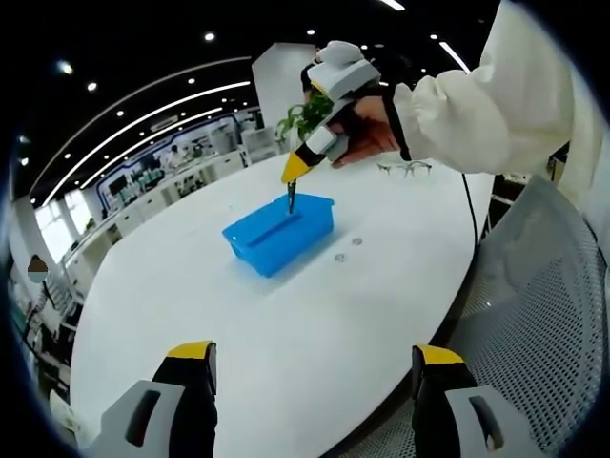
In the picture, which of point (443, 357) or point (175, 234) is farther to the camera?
point (175, 234)

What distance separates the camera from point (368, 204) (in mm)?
415

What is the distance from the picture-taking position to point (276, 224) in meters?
0.393

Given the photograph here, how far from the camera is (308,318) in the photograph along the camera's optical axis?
0.220 m

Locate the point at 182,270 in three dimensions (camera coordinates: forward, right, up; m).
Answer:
(0.342, -0.274, -0.044)

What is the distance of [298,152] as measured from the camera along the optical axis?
217mm

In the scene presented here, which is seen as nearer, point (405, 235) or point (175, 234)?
point (405, 235)

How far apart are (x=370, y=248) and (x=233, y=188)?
25.62 inches

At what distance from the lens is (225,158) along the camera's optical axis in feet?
7.417

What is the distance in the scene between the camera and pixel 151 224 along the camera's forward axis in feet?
2.230

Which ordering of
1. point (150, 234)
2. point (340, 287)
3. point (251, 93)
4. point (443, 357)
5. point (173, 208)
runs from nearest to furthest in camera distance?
1. point (443, 357)
2. point (340, 287)
3. point (150, 234)
4. point (173, 208)
5. point (251, 93)

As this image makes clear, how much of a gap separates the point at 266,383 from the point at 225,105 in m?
6.105

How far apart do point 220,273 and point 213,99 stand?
19.475 feet

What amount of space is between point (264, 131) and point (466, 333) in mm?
2955

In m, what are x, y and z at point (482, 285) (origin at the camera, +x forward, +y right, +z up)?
(0.195, 0.216, -0.048)

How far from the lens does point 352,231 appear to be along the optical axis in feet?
1.130

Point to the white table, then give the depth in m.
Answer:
(192, 305), 0.261 m

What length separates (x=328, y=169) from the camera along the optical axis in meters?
0.682
